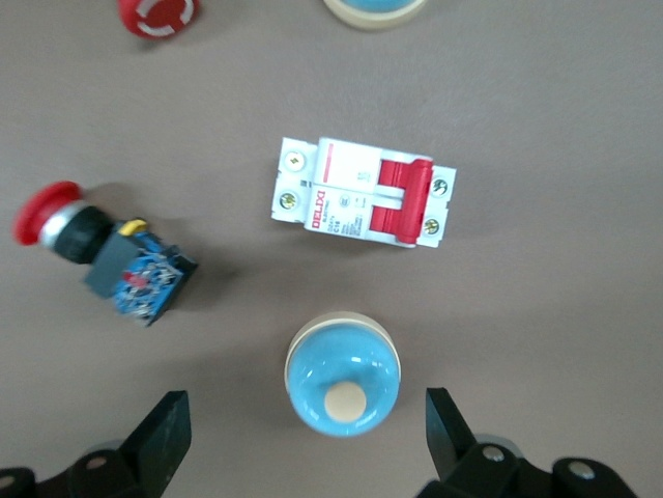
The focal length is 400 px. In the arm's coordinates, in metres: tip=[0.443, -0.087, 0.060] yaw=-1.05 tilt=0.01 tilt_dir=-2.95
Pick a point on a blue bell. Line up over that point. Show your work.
Blue bell: pixel (342, 389)
Spot straight below the gripper: (310, 368)
Gap right in the image ≈ 0.015 m
Gap up in the image ≈ -0.010 m
Image right, in the arm's axes = (cos(yaw), sin(yaw)) = (cos(-1.05), sin(-1.05)) = (0.498, -0.867)
Image up, in the arm's axes = (-sin(yaw), cos(yaw)) = (0.867, 0.498)
Move = gap right · image right + gap up · image up = 0.015 · (0.498, -0.867) + (-0.010) · (0.867, 0.498) = (-0.001, -0.018) m
Goal = tip + move = (0.443, -0.087) + (-0.001, -0.018) = (0.442, -0.105) m
Length of the move = √((-0.001)² + (-0.018)²) = 0.018 m
Lined up before moving (within 0.02 m)? 0.018 < 0.02, so yes
